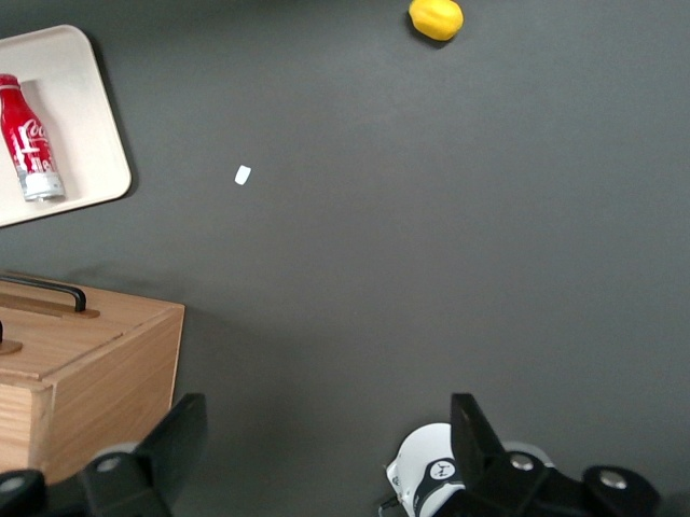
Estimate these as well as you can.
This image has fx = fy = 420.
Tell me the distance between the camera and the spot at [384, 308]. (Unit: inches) 27.9 inches.
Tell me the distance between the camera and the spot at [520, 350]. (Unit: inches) 28.4 inches.
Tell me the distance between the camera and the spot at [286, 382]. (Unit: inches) 28.4 inches.
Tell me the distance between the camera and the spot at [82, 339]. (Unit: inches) 19.0 inches.
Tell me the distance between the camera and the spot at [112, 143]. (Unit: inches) 26.2 inches.
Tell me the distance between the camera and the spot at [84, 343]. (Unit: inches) 18.7 inches.
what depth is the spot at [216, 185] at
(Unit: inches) Somewhere near 26.7 inches.
